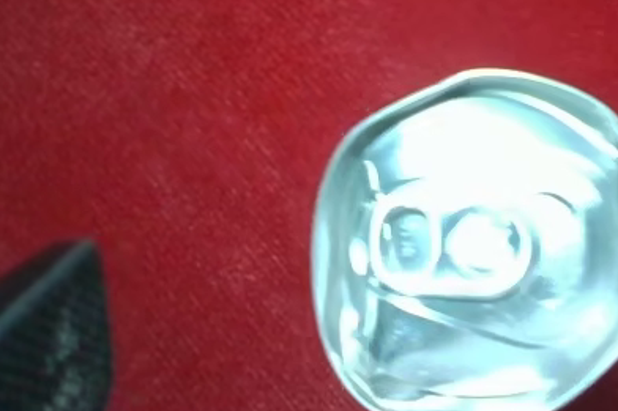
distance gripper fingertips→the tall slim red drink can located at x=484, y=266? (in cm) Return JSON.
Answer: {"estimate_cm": 2.0}
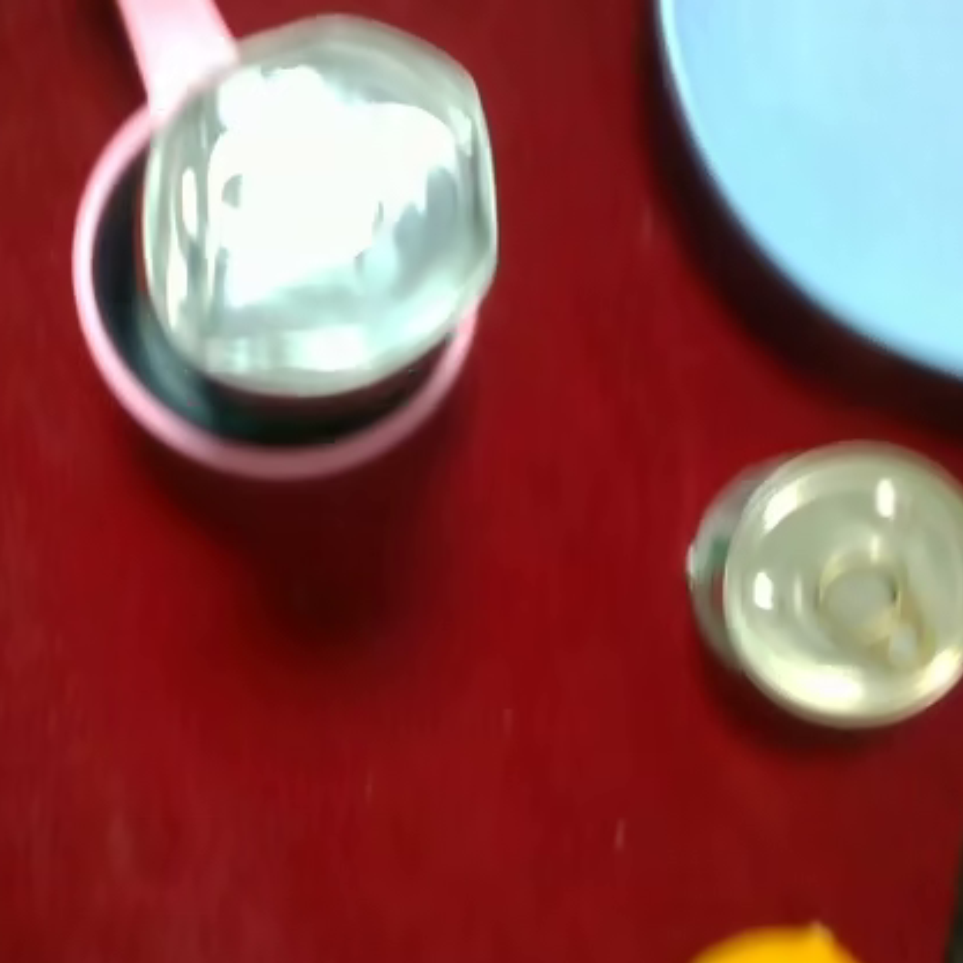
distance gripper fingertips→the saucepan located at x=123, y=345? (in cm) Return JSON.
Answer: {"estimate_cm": 19.9}
